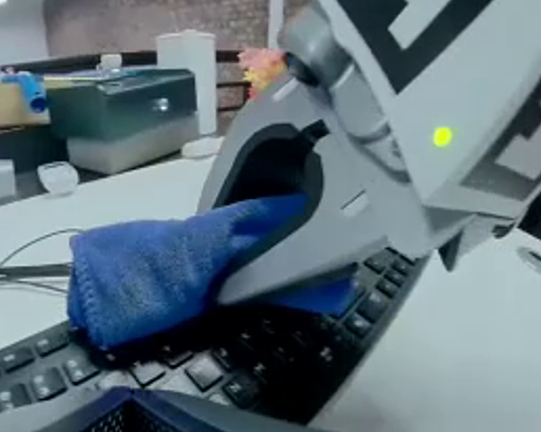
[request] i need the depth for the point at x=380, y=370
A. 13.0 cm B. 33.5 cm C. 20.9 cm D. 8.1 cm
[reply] C
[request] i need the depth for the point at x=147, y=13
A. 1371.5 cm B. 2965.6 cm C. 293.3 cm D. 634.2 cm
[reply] C
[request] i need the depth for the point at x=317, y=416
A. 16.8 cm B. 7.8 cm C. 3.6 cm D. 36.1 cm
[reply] A
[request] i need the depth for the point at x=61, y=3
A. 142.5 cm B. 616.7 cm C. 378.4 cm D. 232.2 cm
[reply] C
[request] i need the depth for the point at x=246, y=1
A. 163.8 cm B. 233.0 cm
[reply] B
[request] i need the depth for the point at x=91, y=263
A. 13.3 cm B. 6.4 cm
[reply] A
